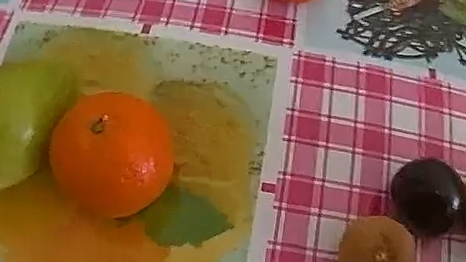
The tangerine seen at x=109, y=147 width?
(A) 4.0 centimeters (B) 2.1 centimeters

A

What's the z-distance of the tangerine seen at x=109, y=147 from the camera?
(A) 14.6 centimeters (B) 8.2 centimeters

A

